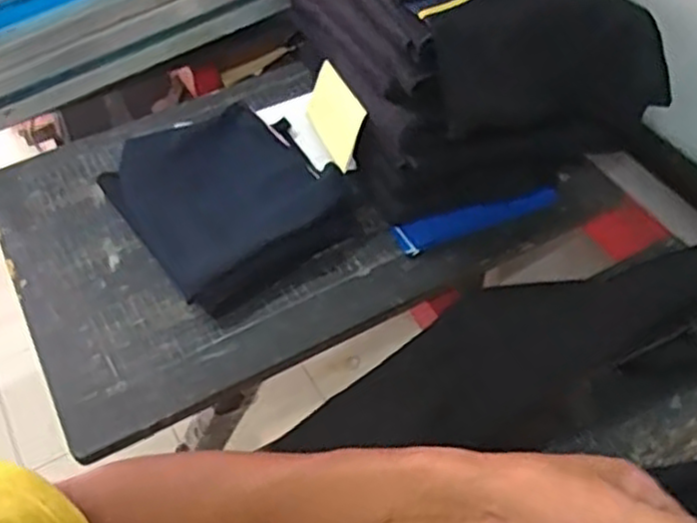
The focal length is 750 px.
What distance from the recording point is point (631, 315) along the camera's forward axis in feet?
2.069

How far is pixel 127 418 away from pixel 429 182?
332 millimetres

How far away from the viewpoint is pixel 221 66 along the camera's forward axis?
3.422 ft

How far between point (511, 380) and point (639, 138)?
24.3 centimetres

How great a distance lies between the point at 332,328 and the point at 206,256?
0.139m

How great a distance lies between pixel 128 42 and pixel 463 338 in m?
0.531

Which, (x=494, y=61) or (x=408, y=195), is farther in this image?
(x=408, y=195)

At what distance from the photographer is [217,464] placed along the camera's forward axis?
411 mm

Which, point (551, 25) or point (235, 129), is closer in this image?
point (551, 25)

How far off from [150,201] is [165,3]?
25.7cm

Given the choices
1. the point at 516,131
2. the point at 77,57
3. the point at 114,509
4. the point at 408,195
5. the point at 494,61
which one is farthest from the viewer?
the point at 77,57

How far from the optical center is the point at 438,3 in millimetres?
564

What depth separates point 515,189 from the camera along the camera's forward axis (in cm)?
74.1

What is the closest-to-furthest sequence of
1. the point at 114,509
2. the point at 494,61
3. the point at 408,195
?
the point at 114,509 < the point at 494,61 < the point at 408,195

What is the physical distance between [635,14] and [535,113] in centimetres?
10.6

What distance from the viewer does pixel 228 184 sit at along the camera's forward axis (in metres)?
0.742

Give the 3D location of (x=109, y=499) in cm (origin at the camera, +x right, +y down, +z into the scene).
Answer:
(-12.5, 12.4, 39.1)

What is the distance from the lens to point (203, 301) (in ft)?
2.270

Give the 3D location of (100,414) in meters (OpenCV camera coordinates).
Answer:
(-0.212, 0.131, 0.639)

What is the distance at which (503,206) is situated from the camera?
749mm

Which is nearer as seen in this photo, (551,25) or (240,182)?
(551,25)

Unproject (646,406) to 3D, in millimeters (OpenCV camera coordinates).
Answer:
(247, 120, 618)

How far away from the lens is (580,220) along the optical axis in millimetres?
765
